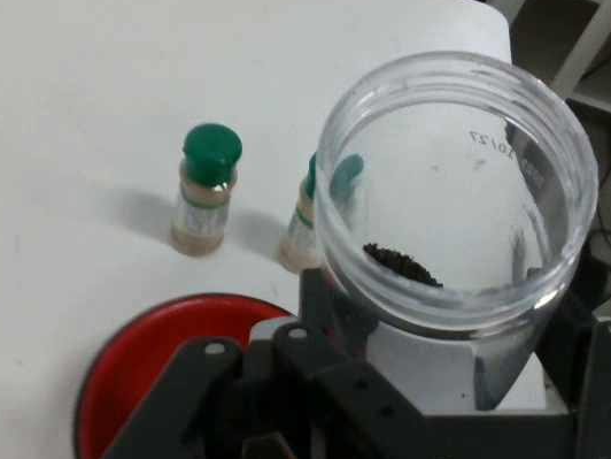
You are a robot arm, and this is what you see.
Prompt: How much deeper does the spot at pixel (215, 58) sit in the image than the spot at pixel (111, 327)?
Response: With the spot at pixel (111, 327) set to zero depth, the spot at pixel (215, 58) sits at 0.177 m.

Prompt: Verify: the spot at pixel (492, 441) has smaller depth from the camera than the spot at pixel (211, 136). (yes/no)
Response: yes

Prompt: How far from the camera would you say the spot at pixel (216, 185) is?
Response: The camera sees the spot at pixel (216, 185) at a depth of 0.440 m.

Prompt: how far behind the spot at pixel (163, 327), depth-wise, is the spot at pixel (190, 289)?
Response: The difference in camera distance, the spot at pixel (190, 289) minus the spot at pixel (163, 327), is 0.079 m.

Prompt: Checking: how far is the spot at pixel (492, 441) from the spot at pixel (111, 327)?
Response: The spot at pixel (492, 441) and the spot at pixel (111, 327) are 0.374 m apart.

